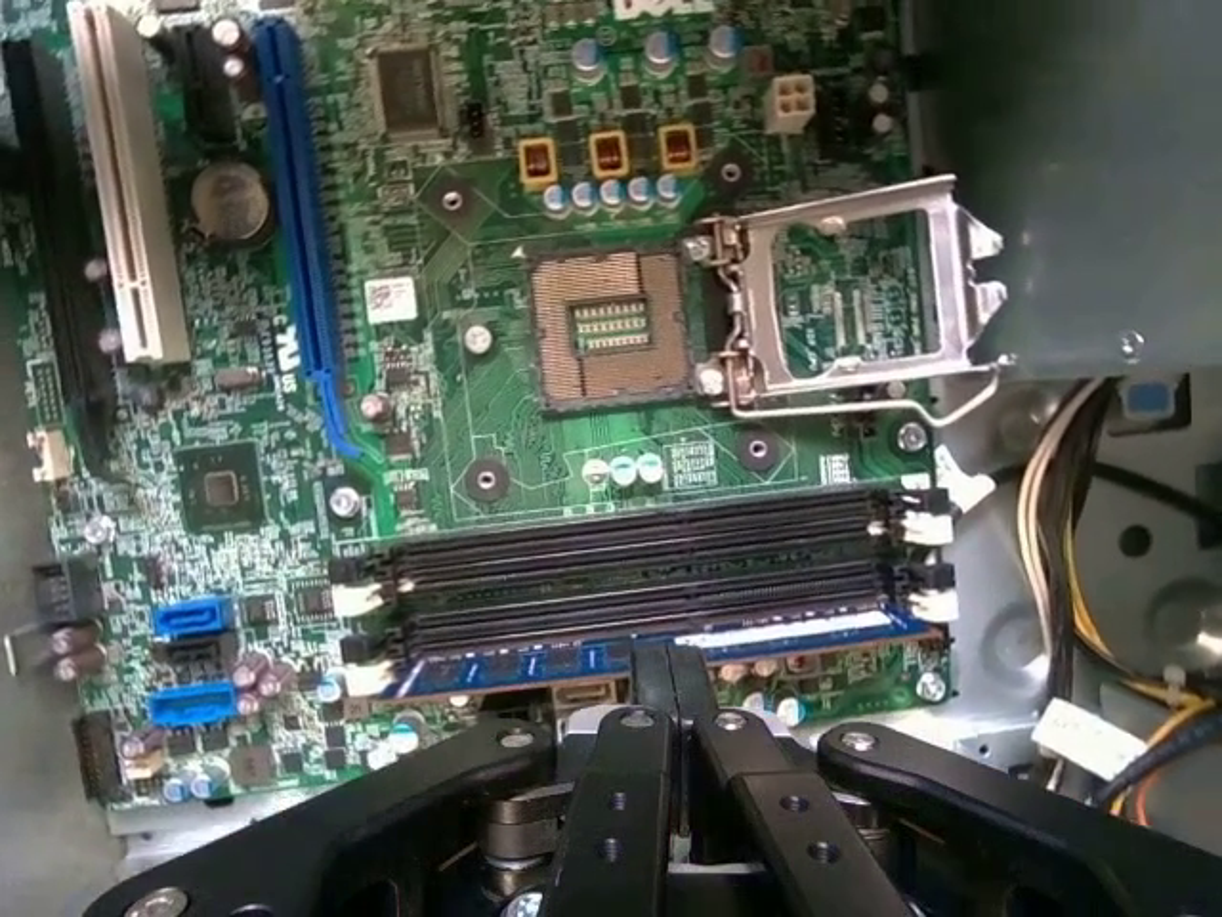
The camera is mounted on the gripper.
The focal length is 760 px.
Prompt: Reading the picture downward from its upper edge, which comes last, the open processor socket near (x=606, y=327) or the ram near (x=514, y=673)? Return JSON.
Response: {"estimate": "the ram"}

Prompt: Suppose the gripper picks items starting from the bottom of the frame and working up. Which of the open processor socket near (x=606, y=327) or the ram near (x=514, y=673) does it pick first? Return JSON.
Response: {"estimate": "the ram"}

